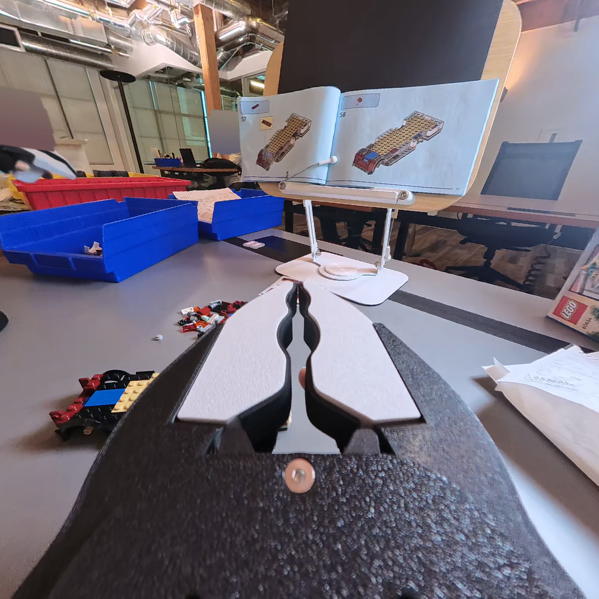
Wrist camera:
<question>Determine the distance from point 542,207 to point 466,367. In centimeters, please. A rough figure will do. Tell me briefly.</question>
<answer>Point 466,367 lies at a distance from point 542,207 of about 163 cm.</answer>
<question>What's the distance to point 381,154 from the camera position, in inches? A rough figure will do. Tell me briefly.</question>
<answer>Point 381,154 appears at a camera distance of 14 in.</answer>
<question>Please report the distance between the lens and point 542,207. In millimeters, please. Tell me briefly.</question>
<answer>The estimated depth of point 542,207 from the camera is 1332 mm.</answer>
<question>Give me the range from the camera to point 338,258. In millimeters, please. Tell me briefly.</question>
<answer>Point 338,258 lies at roughly 566 mm from the camera.</answer>
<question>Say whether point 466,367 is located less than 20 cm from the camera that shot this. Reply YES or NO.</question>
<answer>NO</answer>
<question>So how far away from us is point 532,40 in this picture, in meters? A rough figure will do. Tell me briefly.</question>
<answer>Point 532,40 lies at roughly 4.49 m from the camera.</answer>
